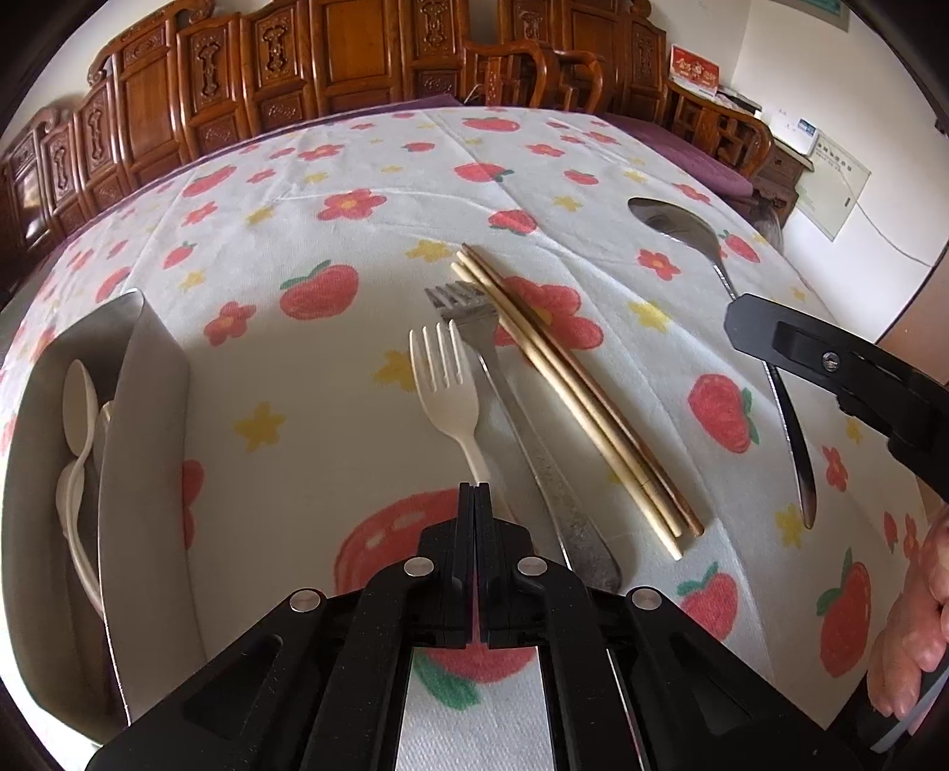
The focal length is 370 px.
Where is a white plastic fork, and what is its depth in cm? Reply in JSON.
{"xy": [442, 386], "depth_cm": 15.5}
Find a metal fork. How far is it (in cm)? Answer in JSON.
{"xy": [509, 408], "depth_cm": 15.8}
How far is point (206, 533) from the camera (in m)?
0.118
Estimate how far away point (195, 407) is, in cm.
14.8
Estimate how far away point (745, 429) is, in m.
0.161
